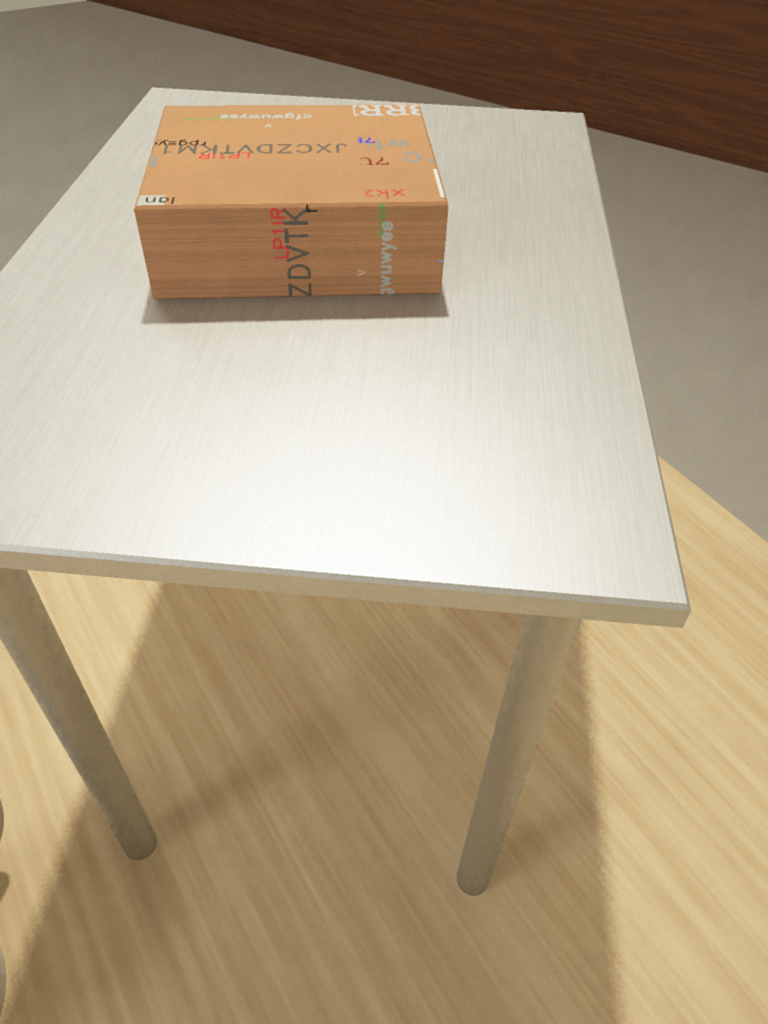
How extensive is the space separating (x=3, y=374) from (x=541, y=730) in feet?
0.60

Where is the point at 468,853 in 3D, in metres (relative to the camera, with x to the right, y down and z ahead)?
(0.034, 0.139, 0.320)

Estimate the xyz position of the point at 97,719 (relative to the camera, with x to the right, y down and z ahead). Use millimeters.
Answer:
(-101, 73, 278)

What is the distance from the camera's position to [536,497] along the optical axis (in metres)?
0.18

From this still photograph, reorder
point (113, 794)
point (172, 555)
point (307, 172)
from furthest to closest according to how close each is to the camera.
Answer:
point (113, 794)
point (307, 172)
point (172, 555)

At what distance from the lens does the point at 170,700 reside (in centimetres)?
41.0

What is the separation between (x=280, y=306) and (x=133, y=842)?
0.799ft

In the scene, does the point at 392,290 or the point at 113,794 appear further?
the point at 113,794

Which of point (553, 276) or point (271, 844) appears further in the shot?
point (271, 844)

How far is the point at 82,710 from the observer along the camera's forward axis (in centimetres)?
26.5

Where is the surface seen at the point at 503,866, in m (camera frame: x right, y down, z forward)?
(0.054, 0.160, 0.356)

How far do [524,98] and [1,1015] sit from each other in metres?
3.24

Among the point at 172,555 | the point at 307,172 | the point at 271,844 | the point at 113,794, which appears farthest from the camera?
the point at 271,844

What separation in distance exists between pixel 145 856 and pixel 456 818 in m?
0.14

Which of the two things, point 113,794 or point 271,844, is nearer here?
point 113,794

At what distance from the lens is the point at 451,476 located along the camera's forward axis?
0.18m

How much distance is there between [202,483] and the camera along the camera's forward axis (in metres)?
0.18

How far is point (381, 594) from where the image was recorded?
164 mm

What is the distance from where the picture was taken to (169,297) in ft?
0.75

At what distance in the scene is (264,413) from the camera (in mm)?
196

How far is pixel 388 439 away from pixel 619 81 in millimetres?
3053

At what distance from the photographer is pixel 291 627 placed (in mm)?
443

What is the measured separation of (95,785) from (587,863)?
0.22 m
